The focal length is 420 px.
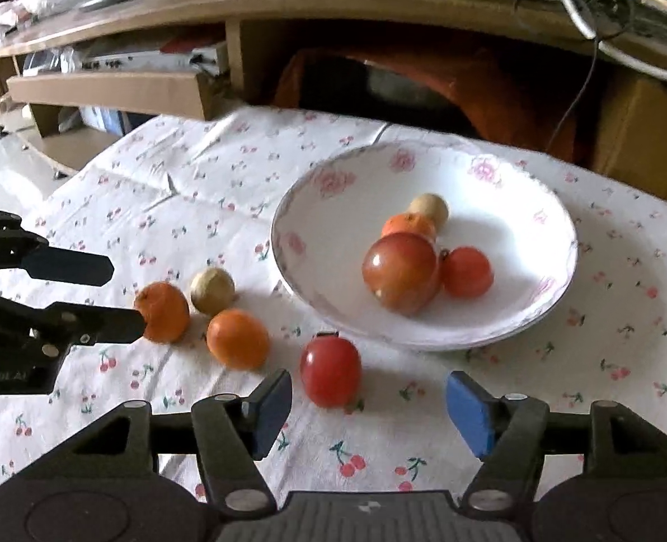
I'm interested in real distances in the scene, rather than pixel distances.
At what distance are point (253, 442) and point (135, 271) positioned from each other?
22.9 cm

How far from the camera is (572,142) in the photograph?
0.41 metres

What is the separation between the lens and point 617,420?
0.224 ft

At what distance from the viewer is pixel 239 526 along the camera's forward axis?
0.164 feet

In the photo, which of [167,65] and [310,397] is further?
[167,65]

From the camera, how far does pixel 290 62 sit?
43.1 cm

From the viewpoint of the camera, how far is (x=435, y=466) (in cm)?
16.9

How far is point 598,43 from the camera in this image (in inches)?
9.22

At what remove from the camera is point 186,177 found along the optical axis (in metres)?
0.35

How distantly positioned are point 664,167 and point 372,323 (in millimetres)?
312

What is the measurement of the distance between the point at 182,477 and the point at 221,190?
229mm

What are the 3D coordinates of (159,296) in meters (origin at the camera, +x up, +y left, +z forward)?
(-0.014, 0.099, 0.222)

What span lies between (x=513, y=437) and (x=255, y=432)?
5.6 centimetres

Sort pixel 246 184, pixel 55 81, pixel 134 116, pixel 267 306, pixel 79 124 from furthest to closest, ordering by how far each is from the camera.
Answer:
pixel 79 124 > pixel 134 116 > pixel 55 81 > pixel 246 184 > pixel 267 306

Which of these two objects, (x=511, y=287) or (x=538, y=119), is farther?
(x=538, y=119)

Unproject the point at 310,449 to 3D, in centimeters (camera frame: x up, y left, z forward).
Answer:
(-8.3, 1.2, 18.2)

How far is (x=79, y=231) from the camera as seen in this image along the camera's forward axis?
31.4cm

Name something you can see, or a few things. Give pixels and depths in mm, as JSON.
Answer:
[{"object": "beige round fruit", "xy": [212, 291], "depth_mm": 234}, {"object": "red tomato", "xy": [330, 371], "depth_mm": 186}, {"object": "white floral bowl", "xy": [324, 231], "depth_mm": 266}, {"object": "wooden shelf", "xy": [424, 5], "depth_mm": 286}]
